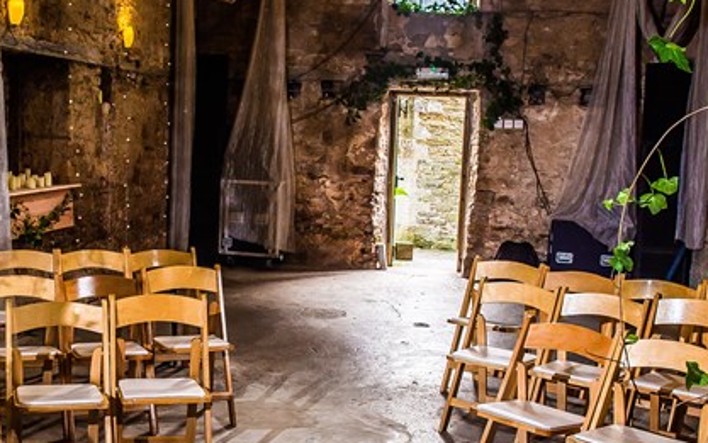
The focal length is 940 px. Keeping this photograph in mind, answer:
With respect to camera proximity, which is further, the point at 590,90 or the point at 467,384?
the point at 590,90

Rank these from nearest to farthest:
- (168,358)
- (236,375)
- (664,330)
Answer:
(168,358), (236,375), (664,330)

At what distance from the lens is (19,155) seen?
790 centimetres

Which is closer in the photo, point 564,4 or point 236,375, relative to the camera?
point 236,375

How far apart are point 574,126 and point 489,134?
3.08 ft

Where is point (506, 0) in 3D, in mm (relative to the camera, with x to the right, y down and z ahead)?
(1719, -2527, 11194)

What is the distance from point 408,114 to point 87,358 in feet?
33.8

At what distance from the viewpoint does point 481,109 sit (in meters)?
11.4

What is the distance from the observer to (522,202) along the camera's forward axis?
11368mm

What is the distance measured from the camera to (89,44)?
27.0ft

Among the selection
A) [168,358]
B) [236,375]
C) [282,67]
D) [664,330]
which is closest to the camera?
[168,358]

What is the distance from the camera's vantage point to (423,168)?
1469 centimetres

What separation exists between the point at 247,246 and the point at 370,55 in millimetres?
2733

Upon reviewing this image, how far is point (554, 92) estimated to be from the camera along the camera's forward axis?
1122 cm

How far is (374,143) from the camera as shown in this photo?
450 inches

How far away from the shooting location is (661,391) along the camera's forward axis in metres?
4.72

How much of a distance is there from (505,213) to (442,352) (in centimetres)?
453

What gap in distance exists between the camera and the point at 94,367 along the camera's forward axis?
13.0 feet

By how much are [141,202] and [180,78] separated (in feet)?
4.73

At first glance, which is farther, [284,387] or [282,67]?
[282,67]

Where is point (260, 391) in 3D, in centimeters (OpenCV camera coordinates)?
(-58, 105, 573)

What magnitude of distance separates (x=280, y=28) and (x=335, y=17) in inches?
28.7

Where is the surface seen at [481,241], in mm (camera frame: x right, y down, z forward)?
(1494, 249, 11511)
